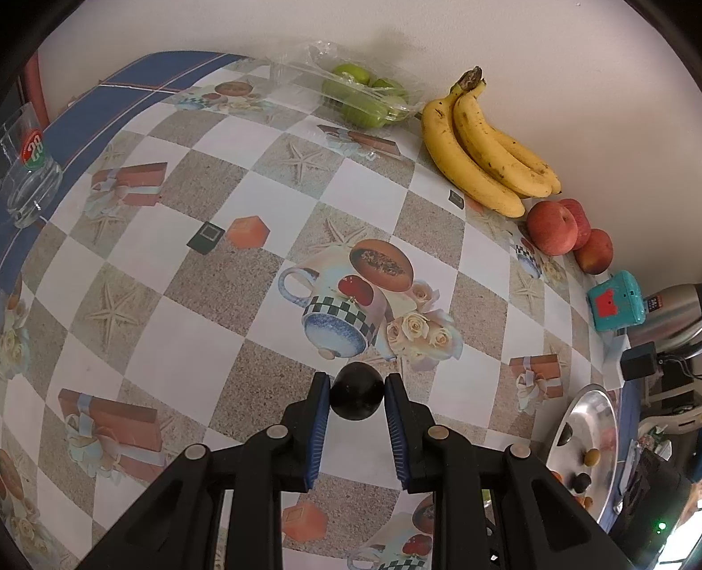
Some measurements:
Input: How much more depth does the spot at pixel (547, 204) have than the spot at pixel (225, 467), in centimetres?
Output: about 20.9 cm
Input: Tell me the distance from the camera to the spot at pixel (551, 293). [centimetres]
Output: about 27.1 cm
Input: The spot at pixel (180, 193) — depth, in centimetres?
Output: about 18.2 cm
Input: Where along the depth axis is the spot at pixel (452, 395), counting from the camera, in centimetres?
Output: about 18.4 cm
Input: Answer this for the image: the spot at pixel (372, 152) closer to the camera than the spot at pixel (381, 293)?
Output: no
